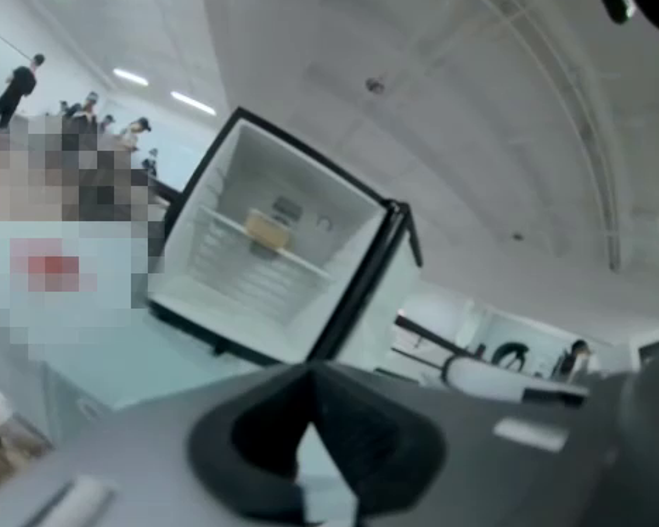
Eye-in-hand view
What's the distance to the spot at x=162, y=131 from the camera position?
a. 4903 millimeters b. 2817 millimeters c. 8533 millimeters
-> b
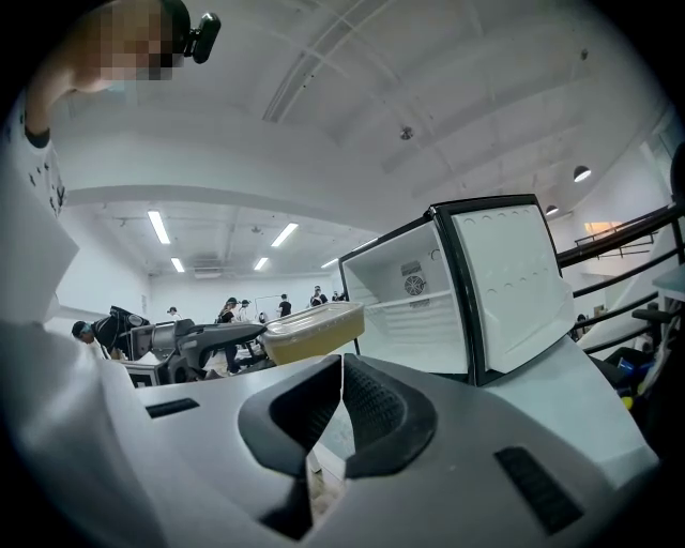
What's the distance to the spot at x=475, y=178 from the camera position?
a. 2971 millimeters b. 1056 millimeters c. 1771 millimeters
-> a
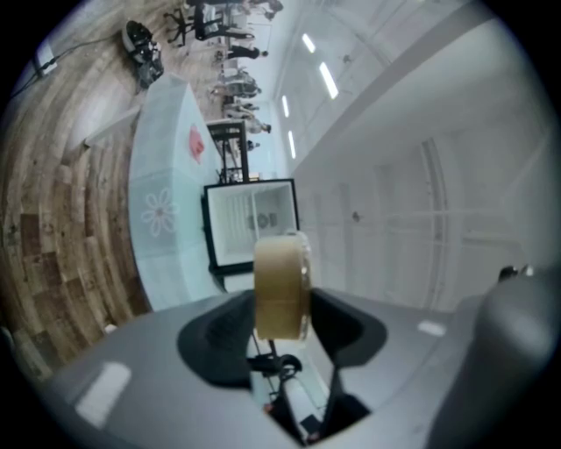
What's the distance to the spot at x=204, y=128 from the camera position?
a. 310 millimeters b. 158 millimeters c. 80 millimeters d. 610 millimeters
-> d
